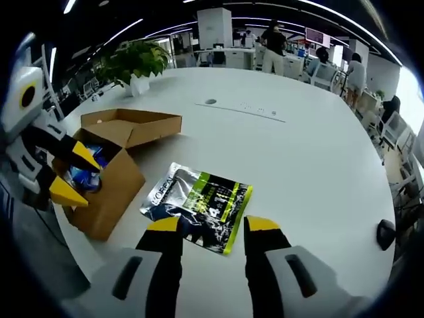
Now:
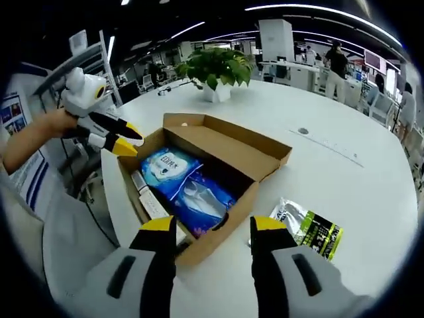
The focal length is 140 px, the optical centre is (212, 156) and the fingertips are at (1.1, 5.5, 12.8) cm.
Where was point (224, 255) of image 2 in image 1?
[124, 224]
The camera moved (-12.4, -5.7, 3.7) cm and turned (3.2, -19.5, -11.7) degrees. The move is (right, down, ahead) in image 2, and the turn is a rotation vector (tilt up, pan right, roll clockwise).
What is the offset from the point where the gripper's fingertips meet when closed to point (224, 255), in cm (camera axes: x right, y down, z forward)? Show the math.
Match in image 1: (124, 224)
Lens distortion: too large to triangulate
Depth by eye: about 18.7 cm
Right of the camera: about 2.0 cm
Down from the camera: about 16.2 cm
Offset = (right, down, depth) - fingertips = (2.0, 16.2, 18.7) - (1.1, 5.5, 12.8) = (0.9, 10.7, 5.9) cm
Between the fingers? no
